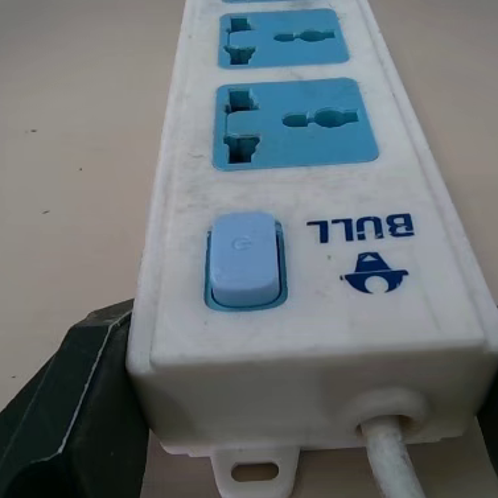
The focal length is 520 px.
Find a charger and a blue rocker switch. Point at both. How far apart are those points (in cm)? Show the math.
Charger: pixel (317, 313), depth ≈ 7.6 cm
Blue rocker switch: pixel (243, 274), depth ≈ 7.8 cm
Gap in the image plane ≈ 1.2 cm
Depth gap = 7.8 - 7.6 = 0.2 cm
Distance = sqrt(gap in the image plane^2 + depth gap^2) = sqrt(1.2^2 + 0.2^2) = 1.2 cm
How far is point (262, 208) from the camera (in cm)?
9.2
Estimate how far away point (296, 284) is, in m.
0.080
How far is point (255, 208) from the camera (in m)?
0.092
